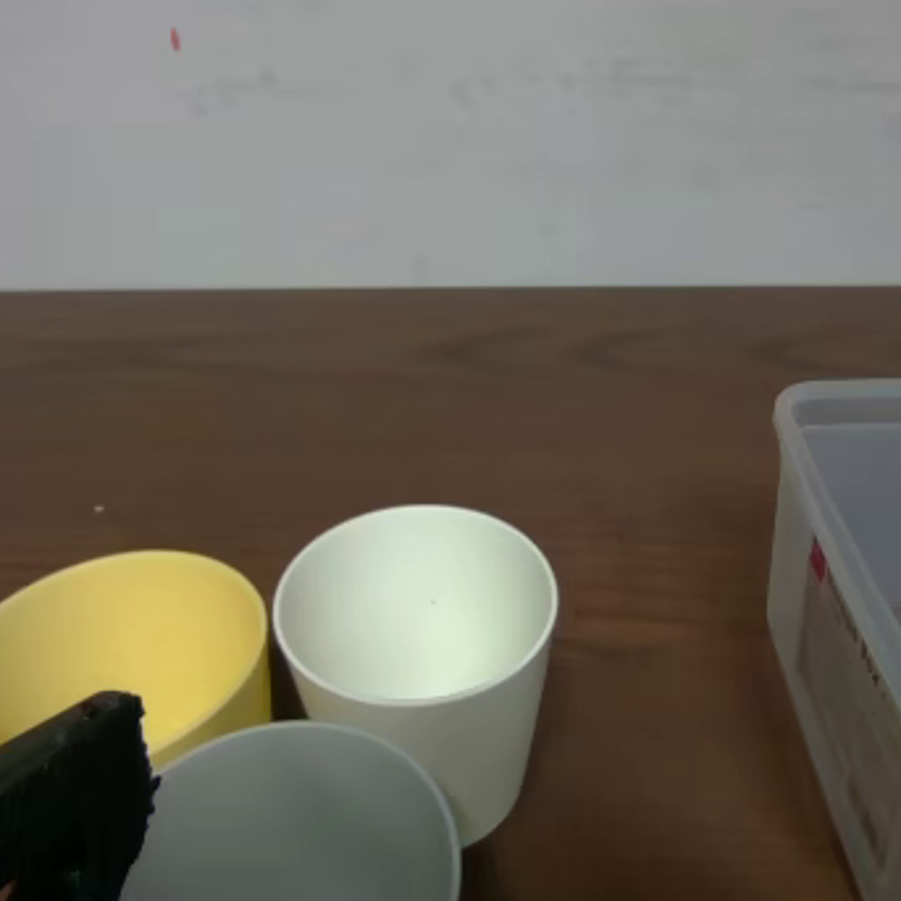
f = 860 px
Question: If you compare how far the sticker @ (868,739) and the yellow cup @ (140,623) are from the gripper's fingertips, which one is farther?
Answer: the yellow cup

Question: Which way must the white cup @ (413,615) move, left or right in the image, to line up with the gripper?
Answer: right

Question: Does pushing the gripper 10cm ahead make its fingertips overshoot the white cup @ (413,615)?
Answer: no

